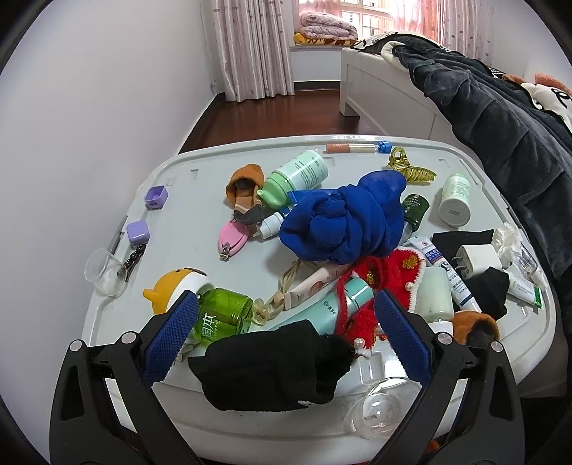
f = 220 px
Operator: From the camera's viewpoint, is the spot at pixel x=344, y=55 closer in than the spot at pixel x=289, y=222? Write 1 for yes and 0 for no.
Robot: 0
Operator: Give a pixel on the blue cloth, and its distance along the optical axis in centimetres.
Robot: x=343, y=222, 17.0 cm
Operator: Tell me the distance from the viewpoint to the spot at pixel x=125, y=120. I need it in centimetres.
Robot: 51.0 cm
